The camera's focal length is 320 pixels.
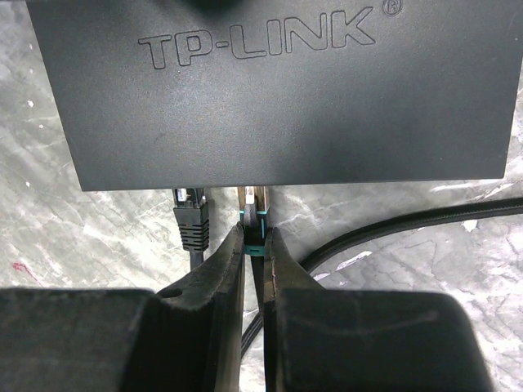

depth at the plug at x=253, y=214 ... 5 inches
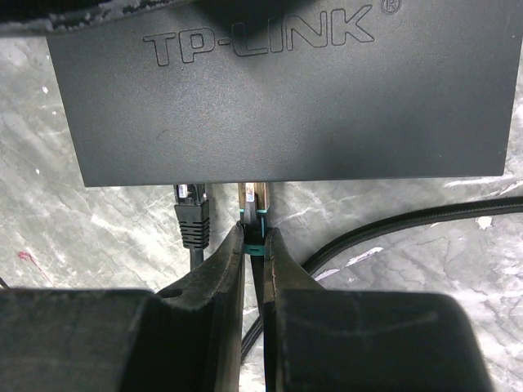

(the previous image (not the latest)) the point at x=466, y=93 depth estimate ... 4 inches
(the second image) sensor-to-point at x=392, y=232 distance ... 5 inches
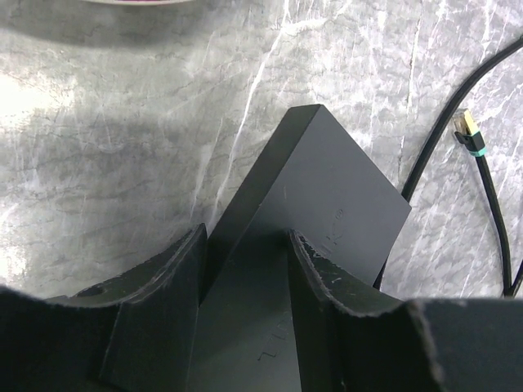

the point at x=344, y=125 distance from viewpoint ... 8 inches
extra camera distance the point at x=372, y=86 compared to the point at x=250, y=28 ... 2 inches
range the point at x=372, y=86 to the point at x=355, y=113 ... 1 inch
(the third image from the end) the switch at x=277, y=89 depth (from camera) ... 4 inches
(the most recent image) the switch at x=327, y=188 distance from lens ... 6 inches
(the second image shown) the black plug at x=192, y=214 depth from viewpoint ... 6 inches
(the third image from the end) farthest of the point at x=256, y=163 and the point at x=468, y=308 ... the point at x=468, y=308
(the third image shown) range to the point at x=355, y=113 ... 8 inches
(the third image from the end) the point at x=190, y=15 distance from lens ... 4 inches
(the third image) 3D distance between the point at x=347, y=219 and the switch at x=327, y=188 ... 1 inch
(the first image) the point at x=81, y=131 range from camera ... 5 inches
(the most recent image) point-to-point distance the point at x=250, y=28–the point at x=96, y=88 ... 3 inches
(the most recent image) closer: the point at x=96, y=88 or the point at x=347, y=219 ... the point at x=96, y=88
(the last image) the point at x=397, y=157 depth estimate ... 9 inches
